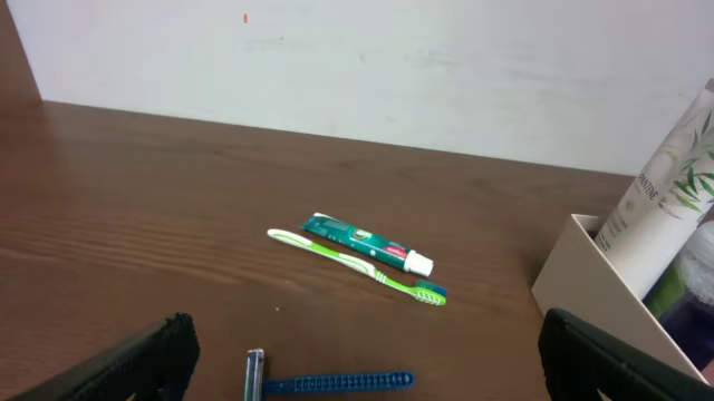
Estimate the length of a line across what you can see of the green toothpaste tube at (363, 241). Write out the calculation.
True size ≈ 13.9 cm
Edges: (309, 219), (431, 269)
Apparent size = √((431 - 309)² + (269 - 219)²) = 132 px
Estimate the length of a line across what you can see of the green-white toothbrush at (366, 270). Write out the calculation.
True size ≈ 18.3 cm
Edges: (269, 235), (445, 298)
Apparent size = √((445 - 269)² + (298 - 235)²) = 187 px
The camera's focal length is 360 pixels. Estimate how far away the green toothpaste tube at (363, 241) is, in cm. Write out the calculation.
Distance = focal length × true size / apparent size = 360 × 13.9 / 132 = 37.9 cm
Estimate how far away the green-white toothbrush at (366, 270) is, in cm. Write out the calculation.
Distance = focal length × true size / apparent size = 360 × 18.3 / 187 = 35.2 cm
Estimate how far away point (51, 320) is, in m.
0.266
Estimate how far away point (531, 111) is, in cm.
57.4
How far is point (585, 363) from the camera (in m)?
0.076
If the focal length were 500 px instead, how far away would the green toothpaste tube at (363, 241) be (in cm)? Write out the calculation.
Distance = focal length × true size / apparent size = 500 × 13.9 / 132 = 52.7 cm
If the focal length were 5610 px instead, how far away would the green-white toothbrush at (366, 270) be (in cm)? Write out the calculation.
Distance = focal length × true size / apparent size = 5610 × 18.3 / 187 = 549.0 cm
